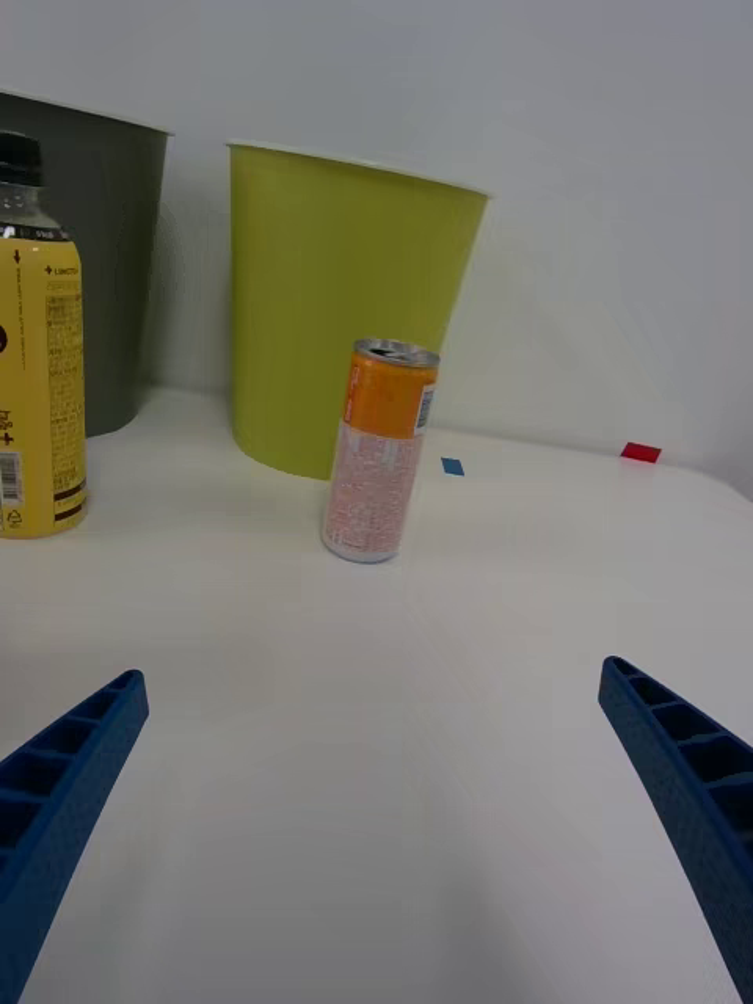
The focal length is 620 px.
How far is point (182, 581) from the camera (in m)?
0.346
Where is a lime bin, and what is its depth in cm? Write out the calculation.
Position in the image: (345, 306)
Opposite edges: (299, 474), (361, 166)
Size in the image = √((361 − 299)² + (474 − 166)²) = 314 px
Actual size ≈ 22.4 cm
Depth = focal length × actual size / size in the image = 620 × 22.4 / 314 = 44.2 cm
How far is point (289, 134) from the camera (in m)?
0.527
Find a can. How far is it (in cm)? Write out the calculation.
Position in the image: (378, 452)
Opposite edges: (357, 563), (398, 342)
Size in the image = √((398 − 357)² + (563 − 342)²) = 225 px
Actual size ≈ 13.9 cm
Depth = focal length × actual size / size in the image = 620 × 13.9 / 225 = 38.3 cm
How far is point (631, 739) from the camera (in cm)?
13.1
